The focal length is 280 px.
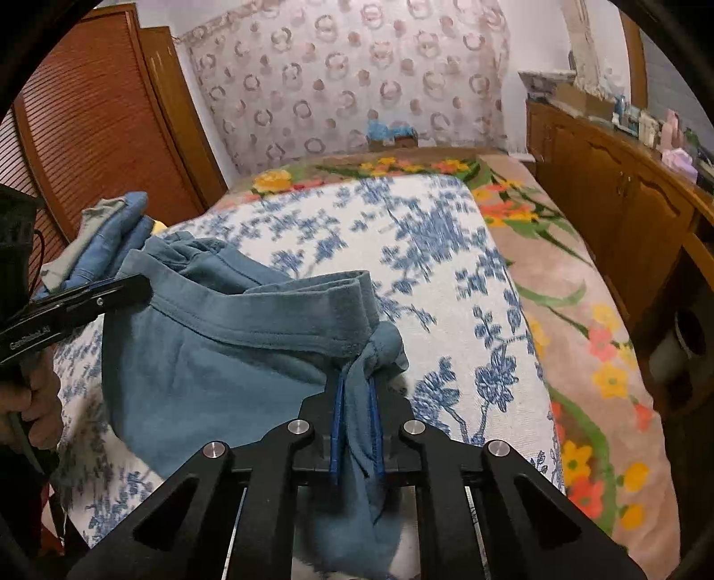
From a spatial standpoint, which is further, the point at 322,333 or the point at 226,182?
the point at 226,182

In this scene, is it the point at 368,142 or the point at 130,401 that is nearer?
the point at 130,401

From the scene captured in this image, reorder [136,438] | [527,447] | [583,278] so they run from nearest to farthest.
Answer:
[527,447] → [136,438] → [583,278]

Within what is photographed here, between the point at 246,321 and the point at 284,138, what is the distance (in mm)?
2108

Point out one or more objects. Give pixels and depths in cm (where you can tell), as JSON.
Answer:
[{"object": "wooden cabinet", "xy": [624, 210]}, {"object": "floral bedspread", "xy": [428, 241], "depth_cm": 22.2}]

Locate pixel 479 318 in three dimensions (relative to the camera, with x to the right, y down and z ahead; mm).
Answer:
(77, 3, 160)

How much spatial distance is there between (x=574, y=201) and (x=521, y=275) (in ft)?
3.685

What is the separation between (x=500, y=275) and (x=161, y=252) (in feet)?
0.792

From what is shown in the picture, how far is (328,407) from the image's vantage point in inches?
3.57

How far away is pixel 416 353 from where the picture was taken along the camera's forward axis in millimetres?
155

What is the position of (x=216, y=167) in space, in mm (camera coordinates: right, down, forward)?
(-1111, -1192, 1872)

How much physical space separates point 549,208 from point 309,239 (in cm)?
82.1

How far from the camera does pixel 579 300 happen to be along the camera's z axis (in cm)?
44.6

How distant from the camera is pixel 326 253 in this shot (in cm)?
24.1

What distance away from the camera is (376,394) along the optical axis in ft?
0.322

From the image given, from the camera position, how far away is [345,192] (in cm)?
32.5

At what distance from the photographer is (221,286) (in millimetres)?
176

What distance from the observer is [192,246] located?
0.179 metres
